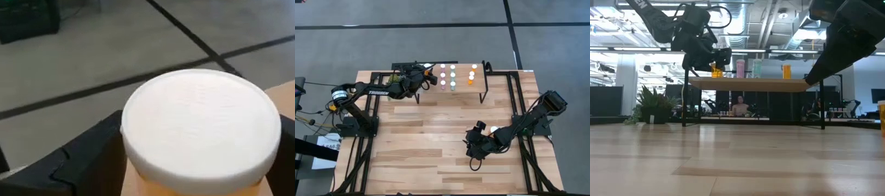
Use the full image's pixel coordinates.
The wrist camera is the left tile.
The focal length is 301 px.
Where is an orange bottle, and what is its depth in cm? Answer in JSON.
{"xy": [198, 133], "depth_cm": 8.3}
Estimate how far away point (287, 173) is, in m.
0.083
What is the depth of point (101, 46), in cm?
221.2
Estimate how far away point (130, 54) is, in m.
2.129
